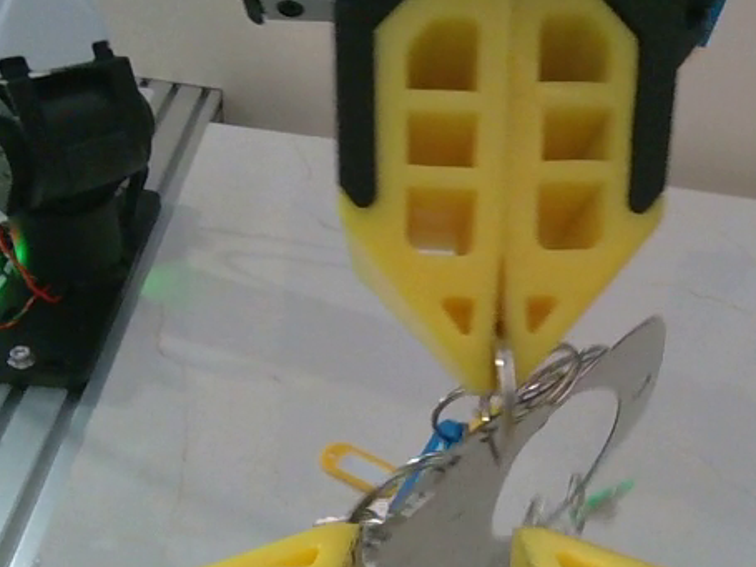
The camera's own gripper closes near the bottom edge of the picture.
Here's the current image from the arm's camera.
I need to line up with the yellow tag at pixel <344, 453>. How far sideways in centimetres? 5.1 cm to the left
How far must I push the gripper forward so the fingertips line up with the yellow tag at pixel <344, 453> in centimetres? 22.8 cm
